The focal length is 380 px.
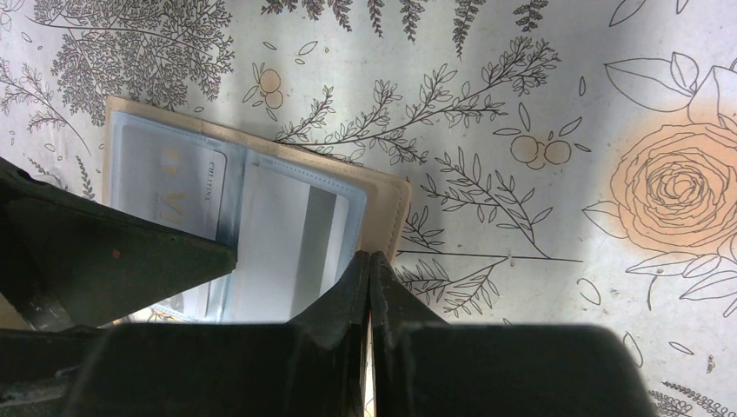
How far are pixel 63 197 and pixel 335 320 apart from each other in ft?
0.393

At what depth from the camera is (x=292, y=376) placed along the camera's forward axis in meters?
0.031

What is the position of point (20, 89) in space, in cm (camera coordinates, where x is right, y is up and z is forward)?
(-20.2, 7.1, 21.4)

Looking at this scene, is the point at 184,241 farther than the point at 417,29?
Yes

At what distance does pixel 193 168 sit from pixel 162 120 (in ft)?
0.102

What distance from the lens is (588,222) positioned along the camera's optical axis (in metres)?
0.126

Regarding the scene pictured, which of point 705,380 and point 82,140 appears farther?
point 82,140

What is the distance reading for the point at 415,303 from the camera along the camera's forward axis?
91mm

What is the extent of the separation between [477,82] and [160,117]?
0.149 m

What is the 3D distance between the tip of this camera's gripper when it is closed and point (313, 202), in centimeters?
3.5

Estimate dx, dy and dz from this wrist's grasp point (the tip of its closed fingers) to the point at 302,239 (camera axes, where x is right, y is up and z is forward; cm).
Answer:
(-3.0, 0.7, 1.6)

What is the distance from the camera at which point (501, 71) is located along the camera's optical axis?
0.127 m

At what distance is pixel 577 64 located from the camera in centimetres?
11.9

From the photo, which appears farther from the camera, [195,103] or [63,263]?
[195,103]

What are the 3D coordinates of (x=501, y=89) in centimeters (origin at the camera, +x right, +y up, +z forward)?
(4.4, 4.2, 12.8)

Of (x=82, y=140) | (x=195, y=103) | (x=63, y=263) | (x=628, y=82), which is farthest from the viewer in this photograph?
(x=82, y=140)

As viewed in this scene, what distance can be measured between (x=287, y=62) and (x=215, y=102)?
0.041 m

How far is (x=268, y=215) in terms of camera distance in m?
0.168

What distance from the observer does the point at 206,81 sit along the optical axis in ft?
0.555

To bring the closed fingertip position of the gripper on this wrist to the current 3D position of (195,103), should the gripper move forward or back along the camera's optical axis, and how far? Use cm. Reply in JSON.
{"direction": "forward", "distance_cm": 2.4}

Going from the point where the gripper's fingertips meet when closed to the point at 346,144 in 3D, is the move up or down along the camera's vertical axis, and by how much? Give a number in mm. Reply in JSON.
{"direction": "up", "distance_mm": 46}

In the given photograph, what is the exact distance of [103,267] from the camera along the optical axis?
0.143 metres

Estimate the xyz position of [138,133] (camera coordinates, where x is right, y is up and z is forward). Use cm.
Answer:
(-11.4, 3.9, 18.2)

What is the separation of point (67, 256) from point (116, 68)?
0.340 ft

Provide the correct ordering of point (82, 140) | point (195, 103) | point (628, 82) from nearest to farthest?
1. point (628, 82)
2. point (195, 103)
3. point (82, 140)

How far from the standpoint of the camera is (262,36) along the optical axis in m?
0.155

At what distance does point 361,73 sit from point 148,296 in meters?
0.127
